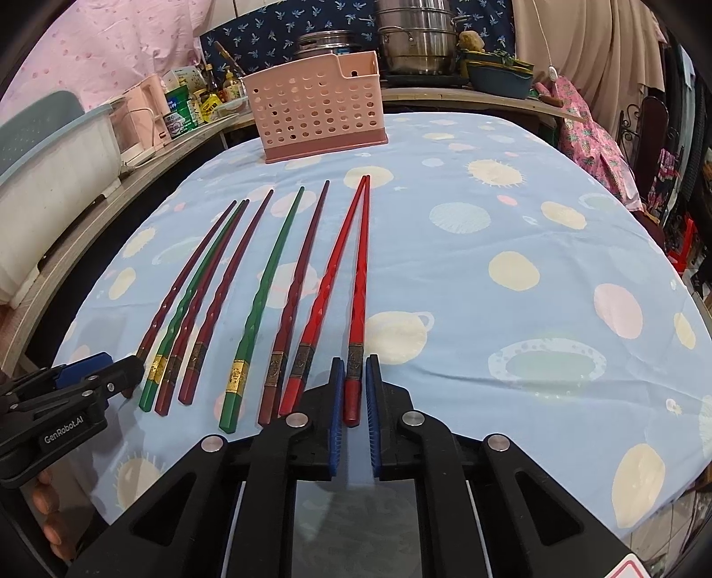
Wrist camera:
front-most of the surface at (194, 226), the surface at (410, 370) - the surface at (410, 370)
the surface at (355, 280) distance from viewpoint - 7in
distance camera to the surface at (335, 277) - 7in
